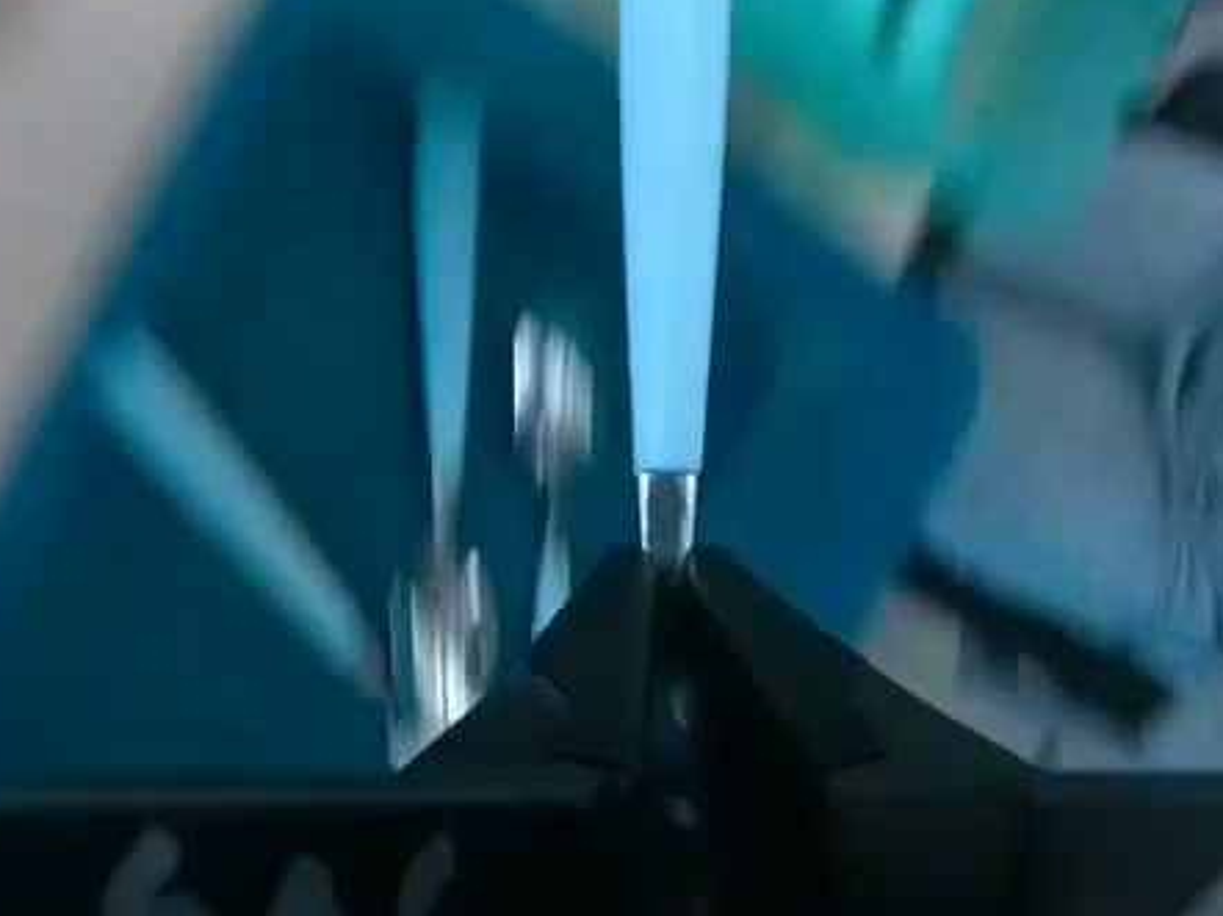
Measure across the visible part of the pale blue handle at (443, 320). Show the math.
Actual span ≈ 10.9 cm
Edges: (438, 516), (450, 79)
Apparent span = √((450 - 438)² + (516 - 79)²) = 437 px
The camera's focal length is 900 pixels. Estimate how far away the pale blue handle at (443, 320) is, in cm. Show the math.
Depth = focal length · actual span / apparent span = 900 · 10.9 / 437 = 22.4 cm
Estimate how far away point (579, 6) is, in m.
0.219
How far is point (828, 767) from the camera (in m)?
0.058
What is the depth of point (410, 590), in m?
0.239
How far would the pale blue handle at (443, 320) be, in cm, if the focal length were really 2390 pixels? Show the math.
Depth = focal length · actual span / apparent span = 2390 · 10.9 / 437 = 59.6 cm
